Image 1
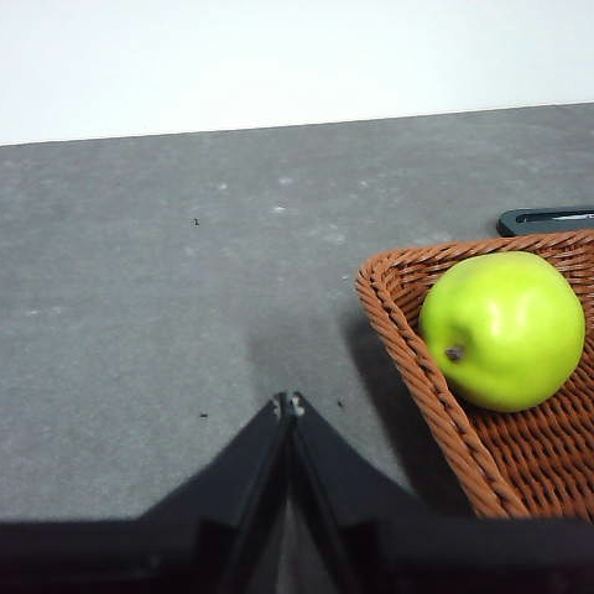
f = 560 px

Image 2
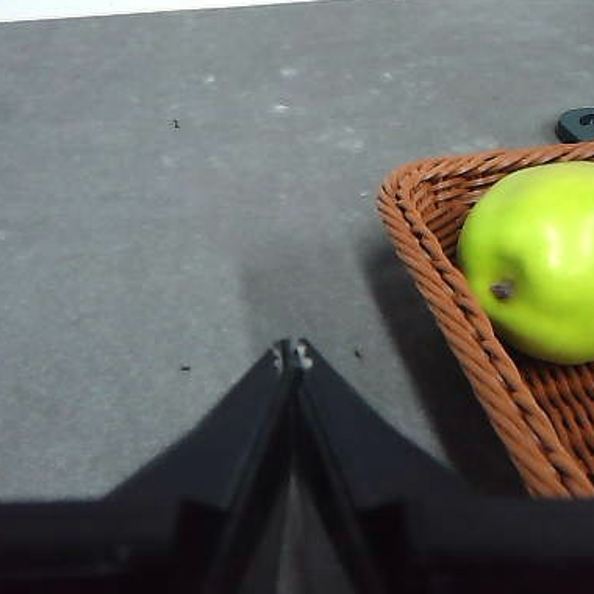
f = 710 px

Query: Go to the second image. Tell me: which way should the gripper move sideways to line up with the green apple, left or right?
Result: Right.
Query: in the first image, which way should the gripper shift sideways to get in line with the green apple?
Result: Right.
